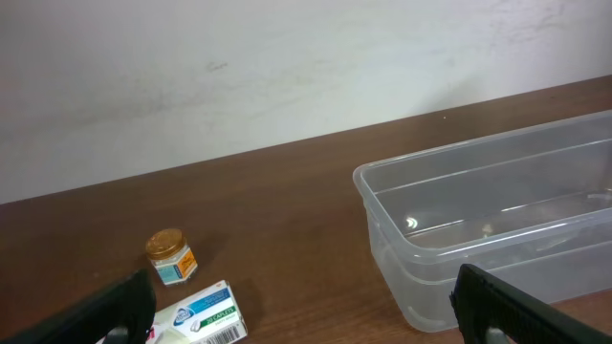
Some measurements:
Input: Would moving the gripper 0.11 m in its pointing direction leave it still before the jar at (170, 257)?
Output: Yes
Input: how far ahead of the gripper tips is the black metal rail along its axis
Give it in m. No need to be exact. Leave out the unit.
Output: Not in this picture
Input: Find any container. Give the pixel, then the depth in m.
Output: (421, 278), 0.21 m
